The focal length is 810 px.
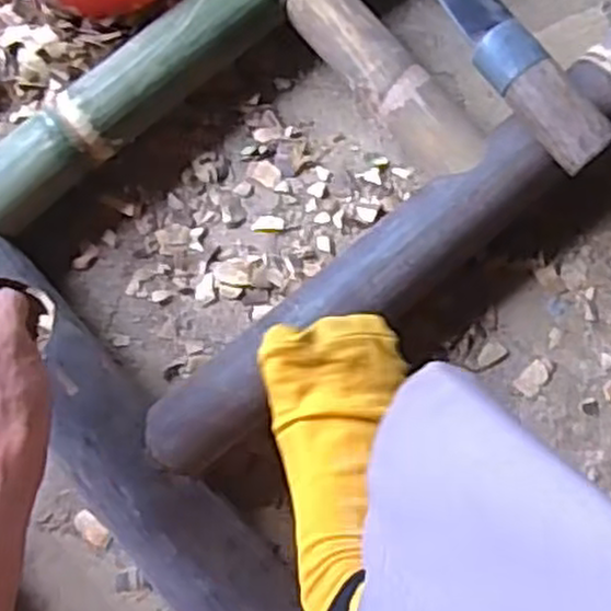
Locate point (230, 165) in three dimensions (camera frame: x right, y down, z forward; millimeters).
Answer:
(-57, -106, 605)

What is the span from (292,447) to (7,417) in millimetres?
167

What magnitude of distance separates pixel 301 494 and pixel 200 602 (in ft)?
0.348

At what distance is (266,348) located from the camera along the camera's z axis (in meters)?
0.497

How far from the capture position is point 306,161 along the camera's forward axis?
602mm

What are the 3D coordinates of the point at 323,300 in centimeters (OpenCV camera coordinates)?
(1.2, -0.4, 53.7)

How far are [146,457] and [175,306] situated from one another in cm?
12.0

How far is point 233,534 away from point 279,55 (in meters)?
0.341

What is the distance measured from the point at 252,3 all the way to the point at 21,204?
21.4cm

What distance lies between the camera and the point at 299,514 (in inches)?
19.11

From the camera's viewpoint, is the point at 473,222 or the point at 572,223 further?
the point at 572,223

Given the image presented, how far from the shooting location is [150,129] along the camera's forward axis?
59.8cm

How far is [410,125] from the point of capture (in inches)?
21.80

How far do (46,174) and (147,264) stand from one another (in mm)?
101

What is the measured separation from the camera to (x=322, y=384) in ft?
1.619

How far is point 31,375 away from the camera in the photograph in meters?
0.430

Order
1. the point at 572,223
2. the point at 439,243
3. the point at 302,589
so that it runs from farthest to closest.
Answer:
the point at 572,223, the point at 439,243, the point at 302,589

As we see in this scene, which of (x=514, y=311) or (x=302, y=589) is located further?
(x=514, y=311)

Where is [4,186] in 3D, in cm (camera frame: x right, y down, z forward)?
(-20.4, -8.1, 53.9)

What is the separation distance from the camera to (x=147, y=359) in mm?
601

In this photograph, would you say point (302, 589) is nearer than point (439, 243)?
Yes

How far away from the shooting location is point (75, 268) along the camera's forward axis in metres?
0.601

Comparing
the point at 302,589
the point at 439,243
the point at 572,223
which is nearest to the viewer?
the point at 302,589
